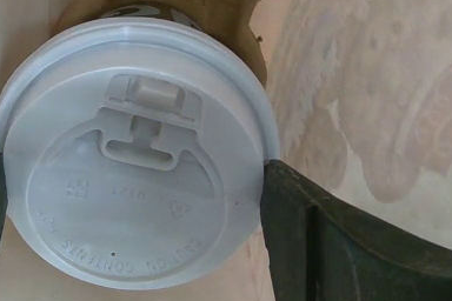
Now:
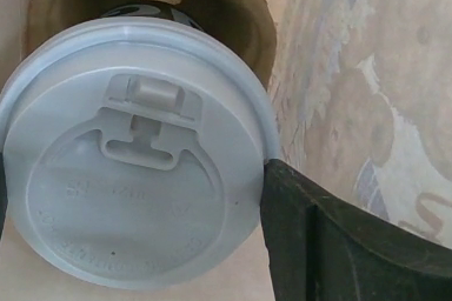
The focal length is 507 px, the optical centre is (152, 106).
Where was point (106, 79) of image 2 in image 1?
moved
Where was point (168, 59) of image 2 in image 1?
moved
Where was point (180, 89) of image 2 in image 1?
moved
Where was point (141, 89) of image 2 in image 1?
moved
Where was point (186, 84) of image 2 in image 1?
moved
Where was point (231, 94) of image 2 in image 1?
moved
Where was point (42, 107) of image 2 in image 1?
moved
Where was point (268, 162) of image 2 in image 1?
on the gripper
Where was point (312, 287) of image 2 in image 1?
on the gripper
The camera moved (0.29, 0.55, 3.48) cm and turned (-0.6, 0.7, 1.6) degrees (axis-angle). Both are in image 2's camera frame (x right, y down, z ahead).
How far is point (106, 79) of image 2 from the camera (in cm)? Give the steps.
In image 1: it moved, so can't triangulate
Estimated depth ≈ 12.7 cm
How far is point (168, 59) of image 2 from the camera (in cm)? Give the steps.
In image 1: it moved, so can't triangulate
Estimated depth ≈ 13.0 cm
